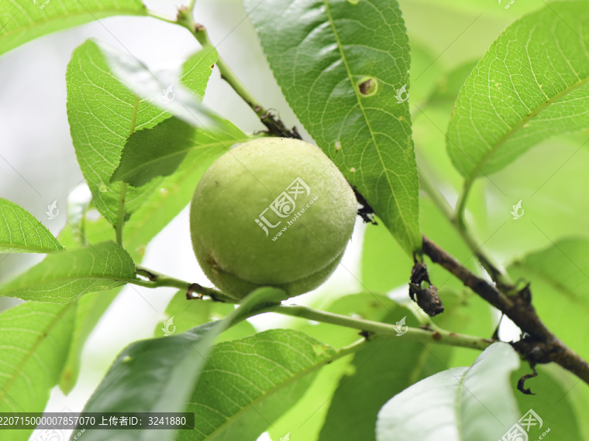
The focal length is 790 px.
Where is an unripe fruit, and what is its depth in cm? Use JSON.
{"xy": [271, 218], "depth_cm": 20.1}
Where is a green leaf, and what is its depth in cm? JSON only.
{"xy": [122, 114], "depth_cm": 21.8}
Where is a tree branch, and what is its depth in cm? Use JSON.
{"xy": [319, 315], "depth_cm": 22.4}
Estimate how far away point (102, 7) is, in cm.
24.0
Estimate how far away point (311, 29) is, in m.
0.224
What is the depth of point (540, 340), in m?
0.242
